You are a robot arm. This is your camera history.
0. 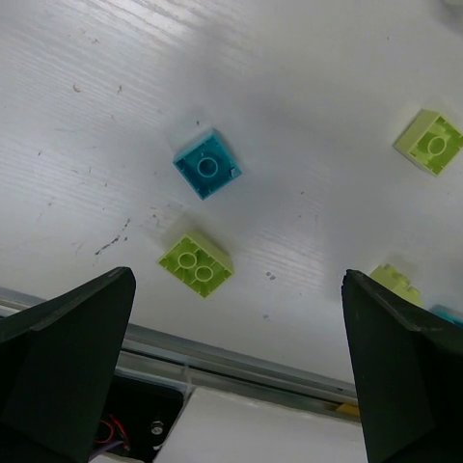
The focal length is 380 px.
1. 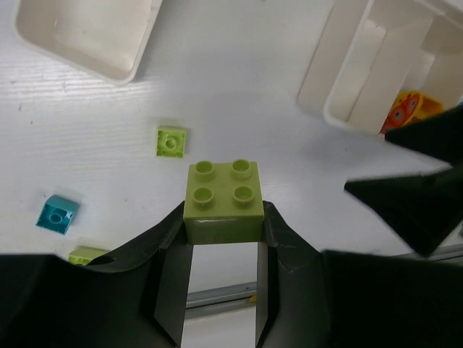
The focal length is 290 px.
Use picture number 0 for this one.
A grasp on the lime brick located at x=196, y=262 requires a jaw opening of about 0.04m.
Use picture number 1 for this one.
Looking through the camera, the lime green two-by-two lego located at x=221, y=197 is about 0.13m away.
